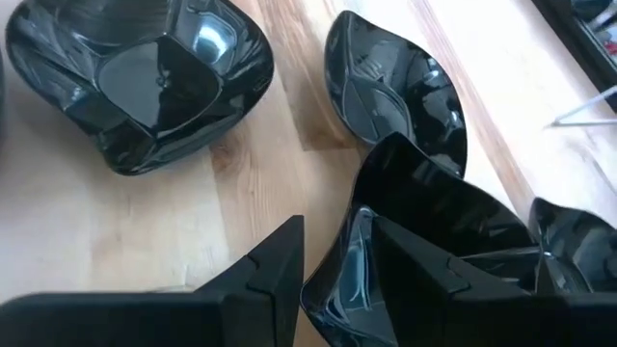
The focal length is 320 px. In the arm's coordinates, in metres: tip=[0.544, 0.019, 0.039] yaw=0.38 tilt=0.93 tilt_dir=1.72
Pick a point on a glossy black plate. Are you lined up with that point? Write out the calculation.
Glossy black plate: at (152, 67)
Spot straight below the gripper: (314, 252)
Offset right in the image ≈ -0.073 m
Offset up in the image ≈ 0.055 m
Image right, in the arm's axes = (cos(yaw), sin(yaw)) = (cos(0.38), sin(0.38)) = (0.929, 0.371)
Image up, in the arm's axes = (-sin(yaw), cos(yaw)) = (-0.371, 0.929)
Move = offset right × image right + offset up × image up = -0.073 × (0.929, 0.371) + 0.055 × (-0.371, 0.929) = (-0.088, 0.024) m
Goal = tip + move = (0.544, 0.019) + (-0.088, 0.024) = (0.456, 0.043) m
Length of the move = √((-0.088)² + 0.024²) = 0.091 m
Lined up (within 0.02 m)? 0.091 ≥ 0.02, so no
